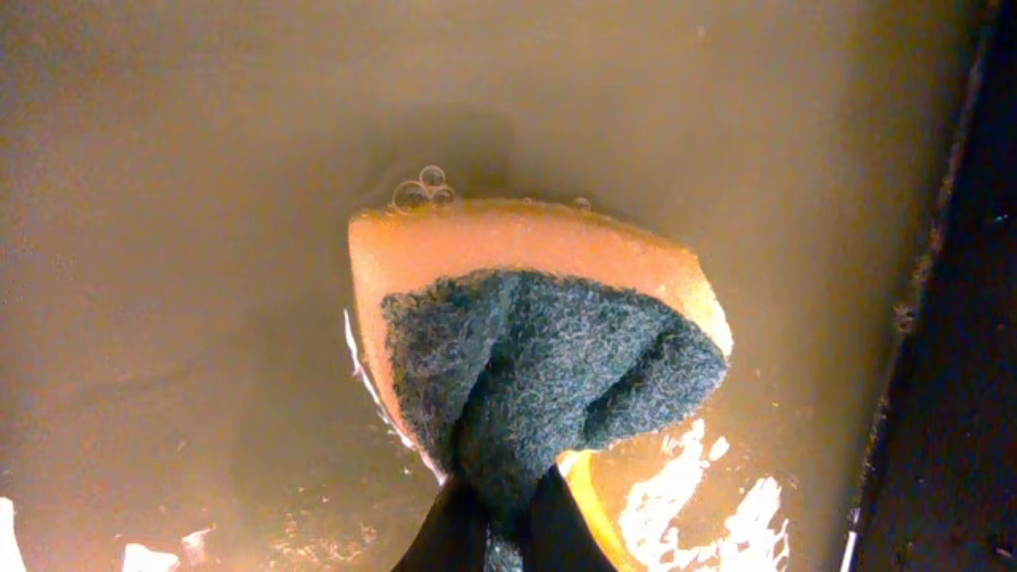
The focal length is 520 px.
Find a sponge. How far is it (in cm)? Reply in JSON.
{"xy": [542, 315], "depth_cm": 7.8}
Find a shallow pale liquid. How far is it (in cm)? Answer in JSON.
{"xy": [224, 119], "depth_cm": 7.8}
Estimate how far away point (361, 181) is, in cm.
8.3
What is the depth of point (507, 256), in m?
0.08
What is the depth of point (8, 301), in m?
0.08
